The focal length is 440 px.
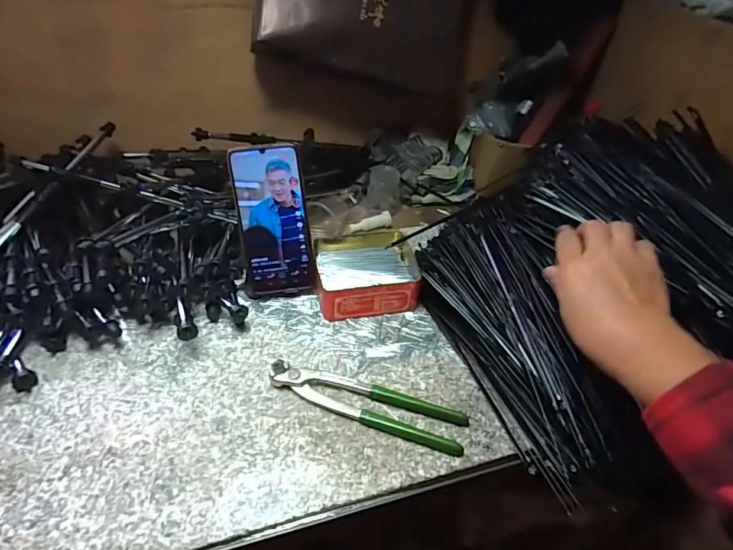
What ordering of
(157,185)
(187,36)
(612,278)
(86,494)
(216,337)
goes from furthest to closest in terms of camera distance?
(187,36), (157,185), (216,337), (86,494), (612,278)

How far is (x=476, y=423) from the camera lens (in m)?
0.435

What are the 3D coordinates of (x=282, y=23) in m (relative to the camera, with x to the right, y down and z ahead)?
(-0.108, -0.322, 0.560)

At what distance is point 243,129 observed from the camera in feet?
2.431

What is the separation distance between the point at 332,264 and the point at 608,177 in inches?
13.94

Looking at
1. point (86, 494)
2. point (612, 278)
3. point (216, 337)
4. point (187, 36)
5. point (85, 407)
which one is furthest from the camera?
point (187, 36)

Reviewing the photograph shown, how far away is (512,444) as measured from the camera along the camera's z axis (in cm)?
41.9

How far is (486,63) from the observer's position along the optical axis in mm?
765

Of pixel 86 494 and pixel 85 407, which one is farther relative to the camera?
pixel 85 407

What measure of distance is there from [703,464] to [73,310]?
22.28 inches

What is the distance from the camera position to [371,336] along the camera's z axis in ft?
1.669

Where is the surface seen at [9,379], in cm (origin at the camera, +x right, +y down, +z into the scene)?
(-35.9, 10.5, 43.8)

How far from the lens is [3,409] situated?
1.378 ft

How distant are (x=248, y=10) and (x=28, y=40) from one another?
0.302m

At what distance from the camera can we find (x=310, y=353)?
19.14 inches

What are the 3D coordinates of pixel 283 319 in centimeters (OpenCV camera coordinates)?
(-9.9, 5.2, 51.8)

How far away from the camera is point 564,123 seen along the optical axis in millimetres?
766

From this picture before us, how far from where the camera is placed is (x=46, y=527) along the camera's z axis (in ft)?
1.144

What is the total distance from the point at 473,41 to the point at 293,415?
67.7 cm

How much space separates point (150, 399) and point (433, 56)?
0.641 m

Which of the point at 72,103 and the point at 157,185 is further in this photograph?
the point at 72,103

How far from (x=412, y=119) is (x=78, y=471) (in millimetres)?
714

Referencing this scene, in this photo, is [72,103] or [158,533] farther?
[72,103]
